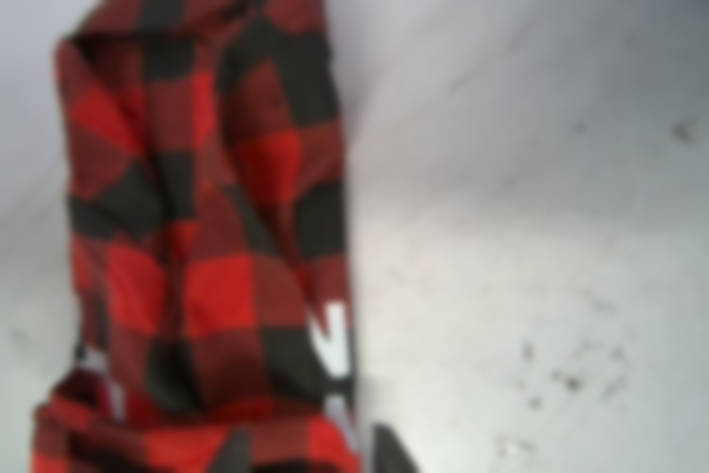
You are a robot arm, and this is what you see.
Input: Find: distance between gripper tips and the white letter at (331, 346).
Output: 86 millimeters, roughly.
